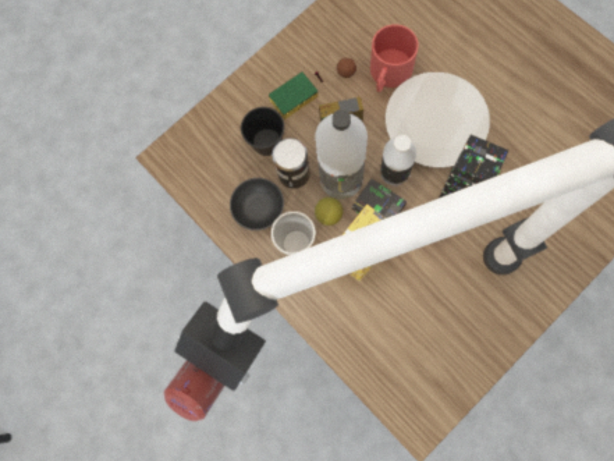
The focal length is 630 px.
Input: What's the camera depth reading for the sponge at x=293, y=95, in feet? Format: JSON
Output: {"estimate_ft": 4.3}
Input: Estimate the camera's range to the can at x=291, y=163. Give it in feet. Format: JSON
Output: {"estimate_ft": 3.9}
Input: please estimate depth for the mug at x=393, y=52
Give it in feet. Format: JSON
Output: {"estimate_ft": 4.4}
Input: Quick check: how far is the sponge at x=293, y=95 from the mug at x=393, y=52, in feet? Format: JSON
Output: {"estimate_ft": 0.8}
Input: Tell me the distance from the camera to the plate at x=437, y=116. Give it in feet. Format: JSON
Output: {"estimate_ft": 4.3}
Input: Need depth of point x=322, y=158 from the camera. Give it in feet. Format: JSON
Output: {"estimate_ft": 3.6}
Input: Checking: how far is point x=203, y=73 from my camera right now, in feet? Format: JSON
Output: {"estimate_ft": 7.5}
